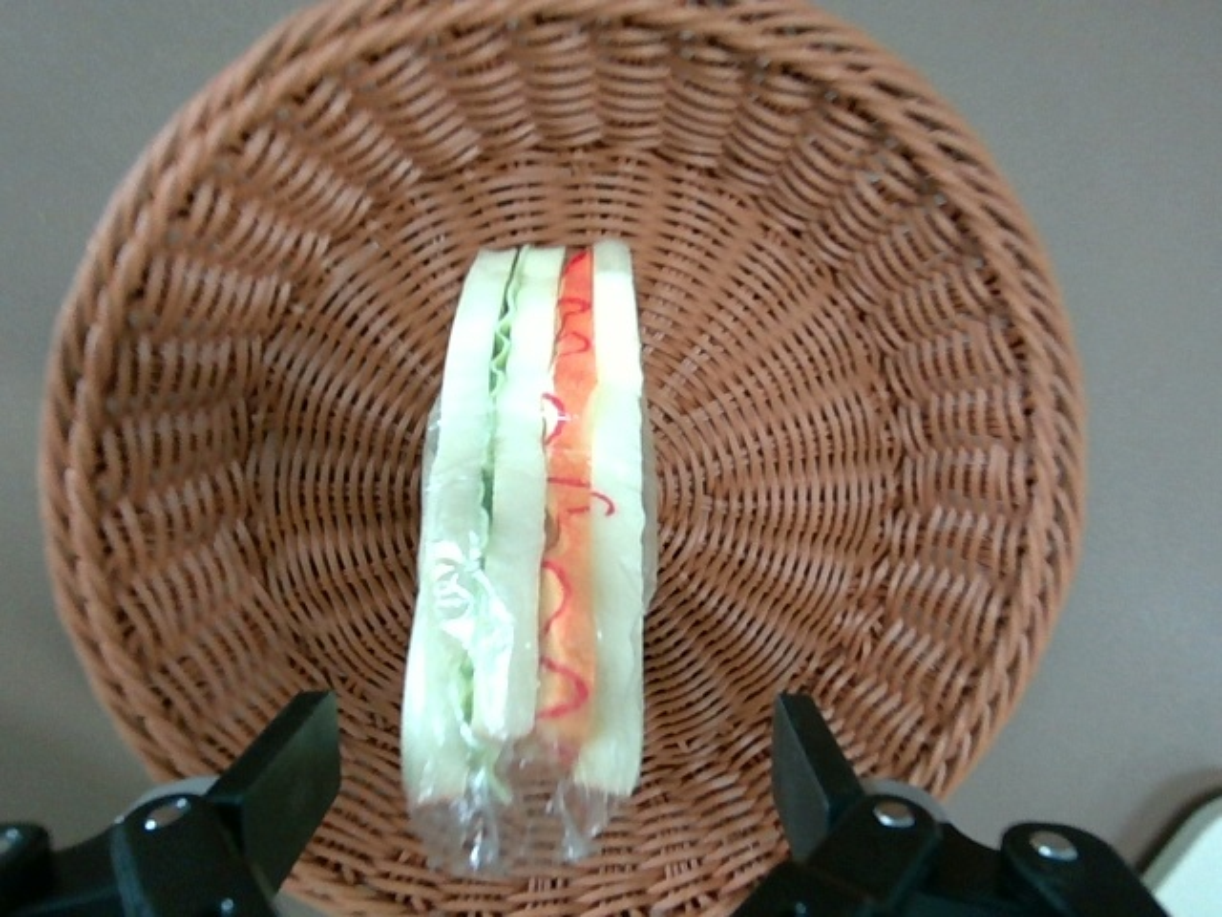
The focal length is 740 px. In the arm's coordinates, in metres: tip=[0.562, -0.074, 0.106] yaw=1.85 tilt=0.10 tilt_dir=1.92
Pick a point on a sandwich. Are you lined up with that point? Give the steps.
Sandwich: at (533, 574)
Spot straight below the gripper: (561, 705)
Gap right in the picture ≈ -0.005 m
Gap up in the picture ≈ 0.031 m
Picture right, in the arm's axes = (cos(yaw), sin(yaw)) = (cos(1.85), sin(1.85)) = (-0.276, 0.961)
Picture up, in the arm's axes = (-sin(yaw), cos(yaw)) = (-0.961, -0.276)
Move = gap right · picture right + gap up · picture up = -0.005 · (-0.276, 0.961) + 0.031 · (-0.961, -0.276) = (-0.028, -0.013) m
Target = tip + move = (0.562, -0.074) + (-0.028, -0.013) = (0.534, -0.087) m
Distance to move = √((-0.028)² + (-0.013)²) = 0.031 m
Lined up (within 0.02 m)? 0.031 ≥ 0.02, so no
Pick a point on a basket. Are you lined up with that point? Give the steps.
Basket: at (858, 383)
Spot straight below the gripper: (561, 705)
Gap right in the picture ≈ 0.105 m
Gap up in the picture ≈ 0.066 m
Picture right, in the arm's axes = (cos(yaw), sin(yaw)) = (cos(1.85), sin(1.85)) = (-0.276, 0.961)
Picture up, in the arm's axes = (-sin(yaw), cos(yaw)) = (-0.961, -0.276)
Move = gap right · picture right + gap up · picture up = 0.105 · (-0.276, 0.961) + 0.066 · (-0.961, -0.276) = (-0.092, 0.083) m
Target = tip + move = (0.562, -0.074) + (-0.092, 0.083) = (0.470, 0.009) m
Distance to move = √((-0.092)² + 0.083²) = 0.124 m
Lined up (within 0.02 m)? 0.124 ≥ 0.02, so no
